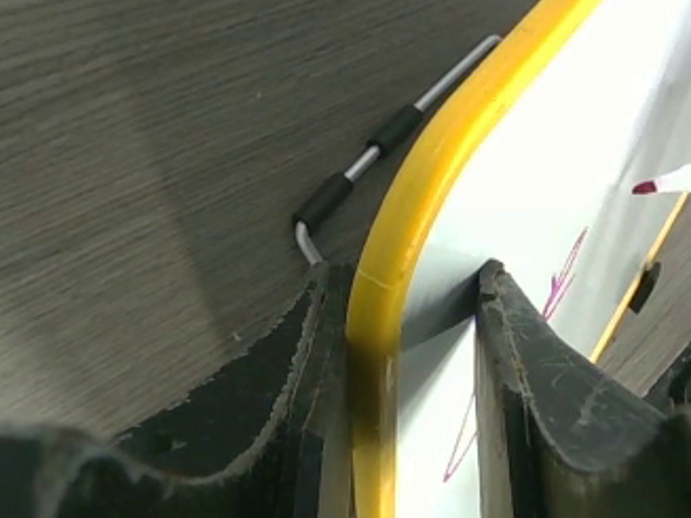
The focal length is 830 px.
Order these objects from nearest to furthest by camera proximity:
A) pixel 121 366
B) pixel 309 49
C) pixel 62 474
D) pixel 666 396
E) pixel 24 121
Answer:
pixel 62 474 → pixel 24 121 → pixel 121 366 → pixel 309 49 → pixel 666 396

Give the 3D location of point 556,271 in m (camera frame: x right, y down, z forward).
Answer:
(0.052, 0.003, 0.200)

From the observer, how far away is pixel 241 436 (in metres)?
0.08

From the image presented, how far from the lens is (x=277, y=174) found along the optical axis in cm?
30.1

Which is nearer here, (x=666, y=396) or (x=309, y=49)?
(x=309, y=49)

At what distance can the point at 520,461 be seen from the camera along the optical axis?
8.6 cm

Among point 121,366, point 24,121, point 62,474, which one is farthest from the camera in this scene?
point 121,366

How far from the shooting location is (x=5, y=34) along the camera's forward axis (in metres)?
0.23

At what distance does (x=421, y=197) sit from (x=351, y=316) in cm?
2.1

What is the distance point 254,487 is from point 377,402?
0.214 feet

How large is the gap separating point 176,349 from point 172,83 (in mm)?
86

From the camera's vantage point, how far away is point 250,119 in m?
0.29

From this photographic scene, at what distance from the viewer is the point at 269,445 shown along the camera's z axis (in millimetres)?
74

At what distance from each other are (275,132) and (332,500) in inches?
8.15

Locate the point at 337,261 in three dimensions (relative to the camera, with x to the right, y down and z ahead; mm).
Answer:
(-3, 0, 322)

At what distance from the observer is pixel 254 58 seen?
29.0cm

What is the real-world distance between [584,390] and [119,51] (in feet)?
0.68

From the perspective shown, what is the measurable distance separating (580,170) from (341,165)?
0.525ft

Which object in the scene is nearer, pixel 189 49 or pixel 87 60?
pixel 87 60

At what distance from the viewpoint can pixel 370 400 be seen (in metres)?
0.12

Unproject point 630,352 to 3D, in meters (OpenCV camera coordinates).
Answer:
(0.168, 0.055, 0.480)

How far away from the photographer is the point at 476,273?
0.449ft

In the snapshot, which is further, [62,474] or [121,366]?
[121,366]
